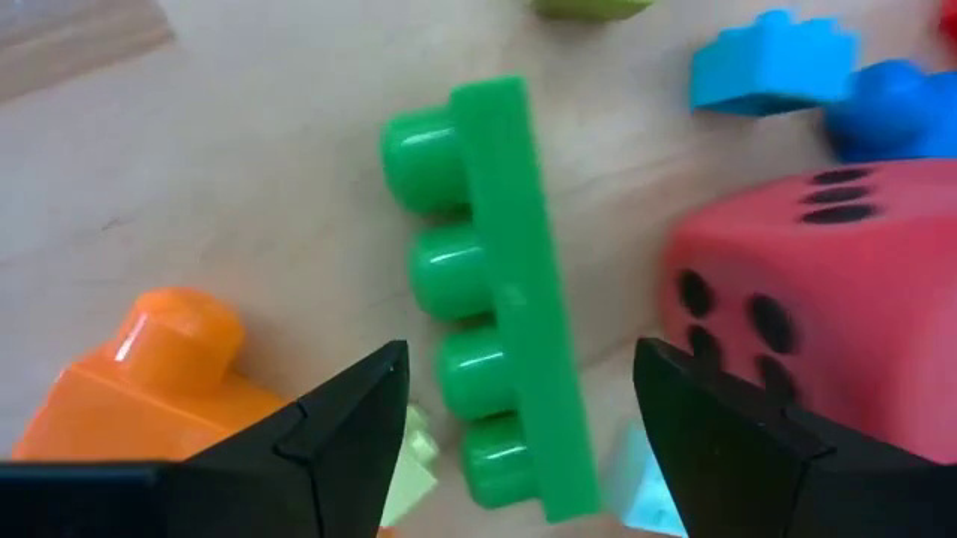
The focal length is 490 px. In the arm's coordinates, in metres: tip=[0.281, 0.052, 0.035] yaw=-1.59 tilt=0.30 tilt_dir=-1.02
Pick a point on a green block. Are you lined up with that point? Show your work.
Green block: pixel (495, 299)
Going straight down, the gripper lands at: (504, 334)
Error right in the picture ≈ -0.002 m
Error up in the picture ≈ 0.010 m
Picture right, in the arm's axes = (cos(yaw), sin(yaw)) = (cos(-1.59), sin(-1.59)) = (-0.019, -1.000)
Picture up, in the arm's axes = (-sin(yaw), cos(yaw)) = (1.000, -0.019)
Move = error right × picture right + error up × picture up = -0.002 × (-0.019, -1.000) + 0.010 × (1.000, -0.019) = (0.010, 0.002) m
New position = tip + move = (0.281, 0.052) + (0.010, 0.002) = (0.291, 0.054) m
Length of the move = √(0.010² + 0.002²) = 0.010 m
Lined up (within 0.02 m)? 0.010 < 0.02, so yes
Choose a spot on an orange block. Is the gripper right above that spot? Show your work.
Orange block: pixel (142, 372)
Going straight down, the gripper lands at: (504, 334)
Error right in the picture ≈ -0.087 m
Error up in the picture ≈ -0.004 m
Picture right, in the arm's axes = (cos(yaw), sin(yaw)) = (cos(-1.59), sin(-1.59)) = (-0.019, -1.000)
Picture up, in the arm's axes = (-sin(yaw), cos(yaw)) = (1.000, -0.019)
Move = error right × picture right + error up × picture up = -0.087 × (-0.019, -1.000) + (-0.004) × (1.000, -0.019) = (-0.002, 0.087) m
New position = tip + move = (0.281, 0.052) + (-0.002, 0.087) = (0.279, 0.139) m
Length of the move = √((-0.002)² + 0.087²) = 0.087 m
Lined up (within 0.02 m)? 0.087 ≥ 0.02, so no
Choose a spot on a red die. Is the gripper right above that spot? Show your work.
Red die: pixel (814, 299)
Going straight down, the gripper lands at: (504, 334)
Error right in the picture ≈ 0.063 m
Error up in the picture ≈ 0.013 m
Picture right, in the arm's axes = (cos(yaw), sin(yaw)) = (cos(-1.59), sin(-1.59)) = (-0.019, -1.000)
Picture up, in the arm's axes = (-sin(yaw), cos(yaw)) = (1.000, -0.019)
Move = error right × picture right + error up × picture up = 0.063 × (-0.019, -1.000) + 0.013 × (1.000, -0.019) = (0.012, -0.063) m
New position = tip + move = (0.281, 0.052) + (0.012, -0.063) = (0.293, -0.011) m
Length of the move = √(0.012² + (-0.063)²) = 0.064 m
Lined up (within 0.02 m)? 0.064 ≥ 0.02, so no
